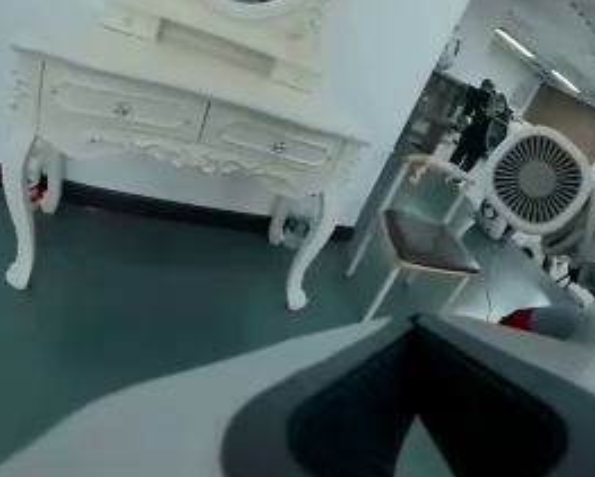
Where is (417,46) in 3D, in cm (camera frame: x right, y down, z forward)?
(48.1, -81.4, 122.8)

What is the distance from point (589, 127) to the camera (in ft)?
11.138

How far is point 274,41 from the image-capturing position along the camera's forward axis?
1.094m

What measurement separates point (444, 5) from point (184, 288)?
1.555 meters

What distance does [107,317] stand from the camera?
113.3 cm

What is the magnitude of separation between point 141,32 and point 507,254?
8.985 ft

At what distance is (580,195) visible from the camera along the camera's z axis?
0.158 m

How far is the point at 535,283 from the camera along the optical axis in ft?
7.174

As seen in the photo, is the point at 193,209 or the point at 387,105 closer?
the point at 387,105

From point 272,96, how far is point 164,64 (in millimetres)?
320

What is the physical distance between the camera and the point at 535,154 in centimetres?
17.2

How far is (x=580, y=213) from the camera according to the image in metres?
0.164

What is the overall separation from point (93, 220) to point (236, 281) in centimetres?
63.2

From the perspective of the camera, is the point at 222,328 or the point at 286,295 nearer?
the point at 222,328

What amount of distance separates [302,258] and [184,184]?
0.616m

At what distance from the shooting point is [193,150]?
0.925m

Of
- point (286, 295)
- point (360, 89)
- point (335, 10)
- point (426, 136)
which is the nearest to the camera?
point (335, 10)

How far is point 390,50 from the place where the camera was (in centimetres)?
121.9

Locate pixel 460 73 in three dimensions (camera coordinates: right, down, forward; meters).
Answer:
(2.029, -2.099, 3.663)

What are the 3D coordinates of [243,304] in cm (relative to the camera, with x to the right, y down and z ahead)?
(-21.0, 25.2, 137.8)

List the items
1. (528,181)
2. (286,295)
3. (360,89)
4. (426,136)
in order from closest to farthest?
(528,181) → (360,89) → (286,295) → (426,136)

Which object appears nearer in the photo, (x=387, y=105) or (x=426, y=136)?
(x=387, y=105)

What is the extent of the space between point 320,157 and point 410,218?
0.669 metres
